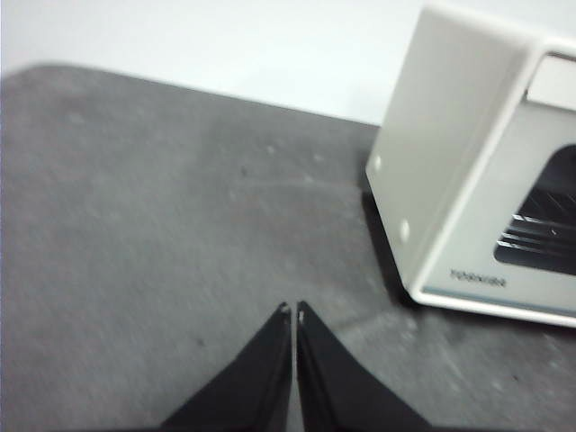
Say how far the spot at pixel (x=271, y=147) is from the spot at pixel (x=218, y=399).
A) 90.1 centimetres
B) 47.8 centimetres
B

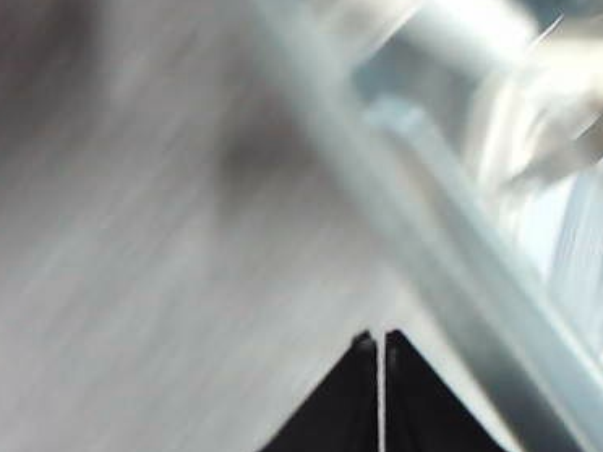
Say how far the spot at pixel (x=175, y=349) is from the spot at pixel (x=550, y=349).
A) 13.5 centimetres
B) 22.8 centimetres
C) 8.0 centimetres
A

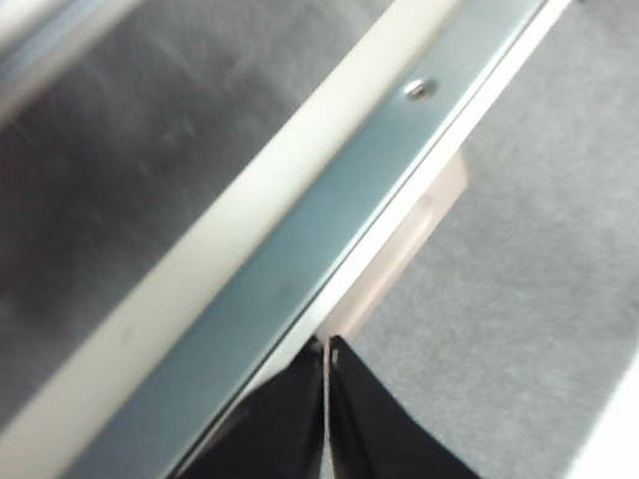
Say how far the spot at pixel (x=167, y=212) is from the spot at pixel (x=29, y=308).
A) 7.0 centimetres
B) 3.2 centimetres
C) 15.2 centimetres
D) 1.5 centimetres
A

